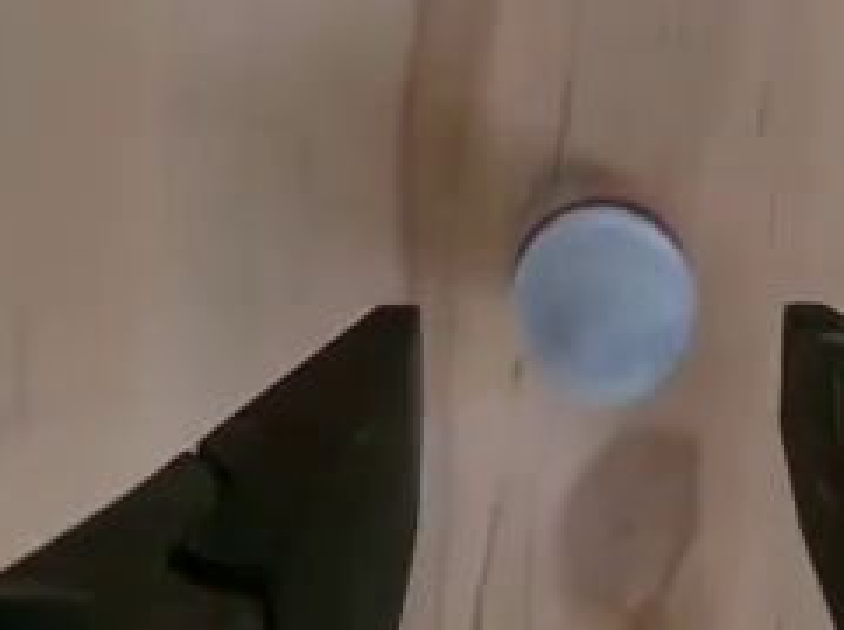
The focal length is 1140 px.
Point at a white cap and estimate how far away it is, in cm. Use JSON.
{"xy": [607, 285], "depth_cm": 10.6}
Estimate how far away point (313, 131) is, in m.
0.143
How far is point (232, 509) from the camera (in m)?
0.066
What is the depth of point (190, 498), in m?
0.068
